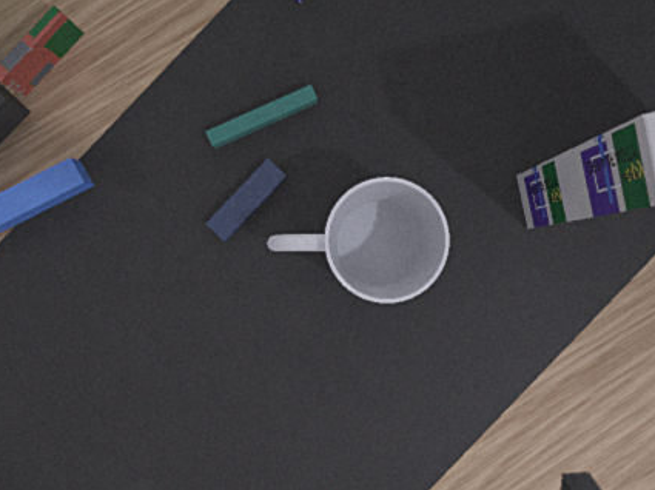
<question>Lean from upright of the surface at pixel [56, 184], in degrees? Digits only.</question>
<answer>89</answer>
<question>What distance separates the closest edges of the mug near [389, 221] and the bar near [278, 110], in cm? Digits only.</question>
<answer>7.4</answer>
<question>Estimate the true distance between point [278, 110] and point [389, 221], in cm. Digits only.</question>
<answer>10.8</answer>
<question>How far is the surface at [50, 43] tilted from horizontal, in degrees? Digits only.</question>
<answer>90</answer>
